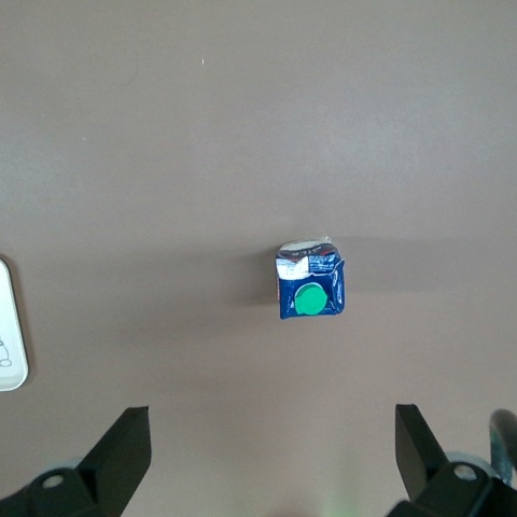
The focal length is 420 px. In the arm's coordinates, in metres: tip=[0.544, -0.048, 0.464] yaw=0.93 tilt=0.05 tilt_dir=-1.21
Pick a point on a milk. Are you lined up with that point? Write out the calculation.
Milk: at (310, 289)
Going straight down, the gripper lands at: (294, 277)
Gap right in the picture ~ 0.017 m
Gap up in the picture ~ -0.012 m
Picture right, in the arm's axes = (cos(yaw), sin(yaw)) = (cos(0.93), sin(0.93)) = (0.598, 0.802)
Picture up, in the arm's axes = (-sin(yaw), cos(yaw)) = (-0.802, 0.598)
Move = gap right * picture right + gap up * picture up = 0.017 * (0.598, 0.802) + (-0.012) * (-0.802, 0.598) = (0.020, 0.006) m
Goal = tip + move = (0.544, -0.048) + (0.020, 0.006) = (0.564, -0.042) m
Length of the move = sqrt(0.020**2 + 0.006**2) = 0.021 m
Lined up (within 0.02 m)? 0.021 >= 0.02, so no
